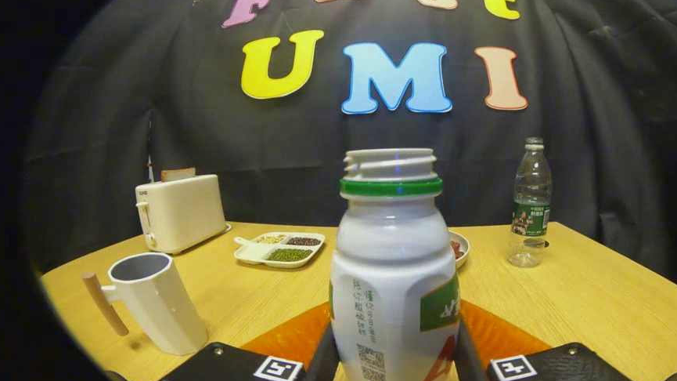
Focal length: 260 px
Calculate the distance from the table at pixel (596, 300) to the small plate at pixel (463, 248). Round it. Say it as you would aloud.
nine inches
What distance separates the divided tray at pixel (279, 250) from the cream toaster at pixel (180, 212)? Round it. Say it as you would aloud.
ten inches
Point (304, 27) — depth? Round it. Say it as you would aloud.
twenty-eight inches
